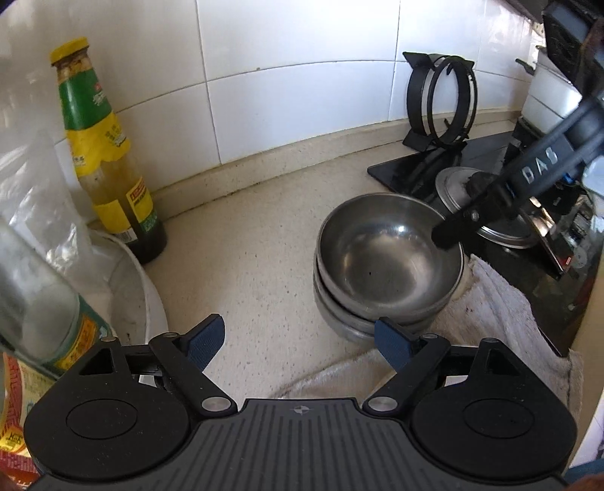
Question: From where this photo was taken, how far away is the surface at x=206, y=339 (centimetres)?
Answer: It's about 11.4 centimetres away.

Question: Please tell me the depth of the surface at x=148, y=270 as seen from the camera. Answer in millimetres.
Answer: It's roughly 306 millimetres from the lens.

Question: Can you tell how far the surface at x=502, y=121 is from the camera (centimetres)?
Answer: It's about 69.4 centimetres away.

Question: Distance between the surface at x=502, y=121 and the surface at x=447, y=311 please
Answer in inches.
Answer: Roughly 33.7 inches in a straight line.

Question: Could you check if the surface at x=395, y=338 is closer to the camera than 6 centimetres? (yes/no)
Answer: no

